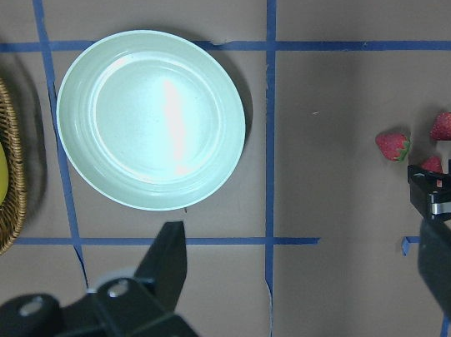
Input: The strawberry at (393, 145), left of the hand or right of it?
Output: right
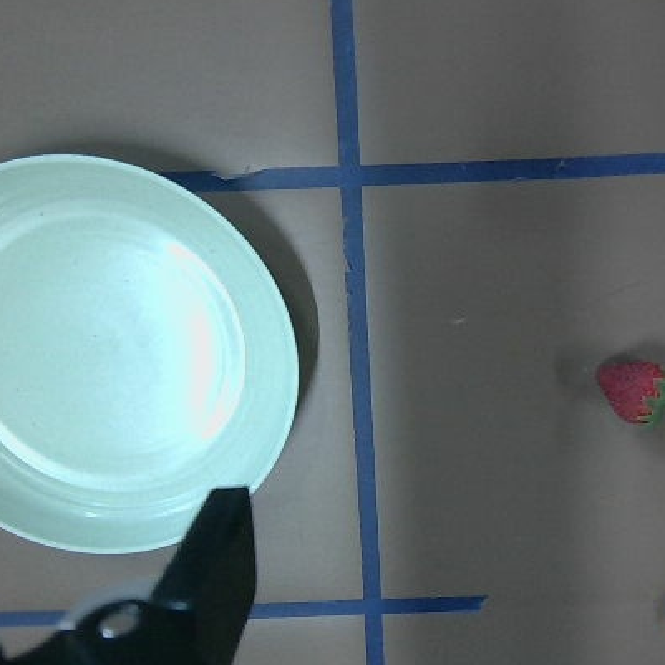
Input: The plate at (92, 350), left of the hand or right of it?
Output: left
